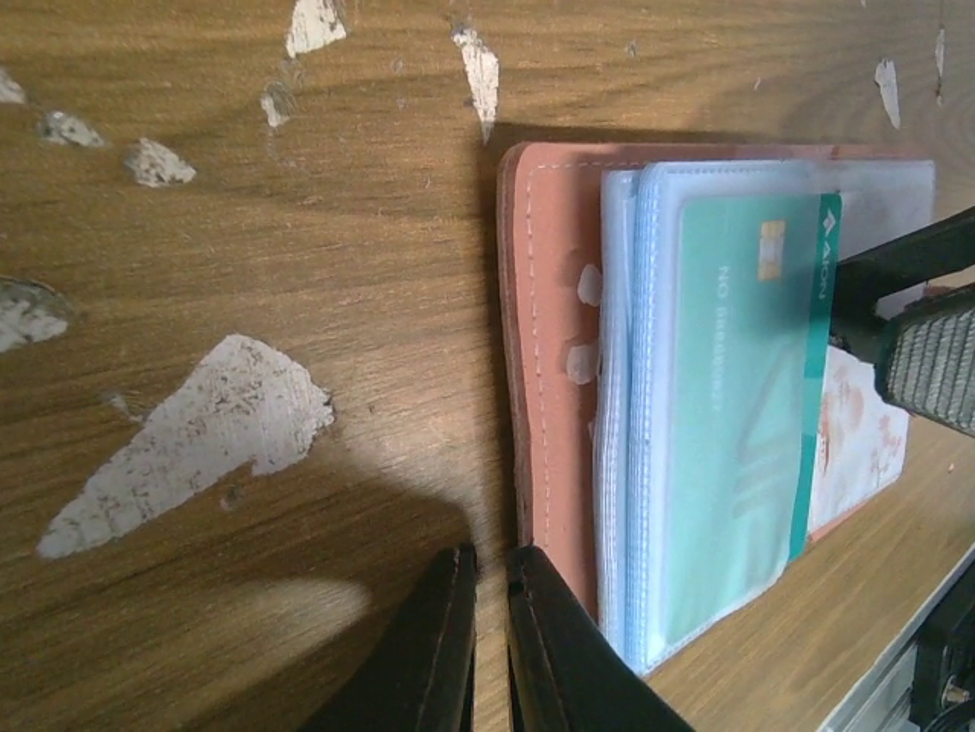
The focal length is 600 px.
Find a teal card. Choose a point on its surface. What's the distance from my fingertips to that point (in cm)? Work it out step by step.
Where the fingertips would meet: pixel (490, 587), depth ≈ 9.5 cm
Teal card: pixel (756, 260), depth ≈ 10.9 cm
Ahead = object depth - fingertip depth = 10.9 - 9.5 = 1.4 cm
Right of the fingertips ≈ 4.9 cm
Down from the fingertips ≈ -5.5 cm
Straight-line distance = √(ahead² + right² + down²) = √(1.4² + 4.9² + (-5.5)²) = 7.5 cm
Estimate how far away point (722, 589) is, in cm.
12.4
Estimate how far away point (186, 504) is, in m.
0.071
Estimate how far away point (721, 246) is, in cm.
10.2
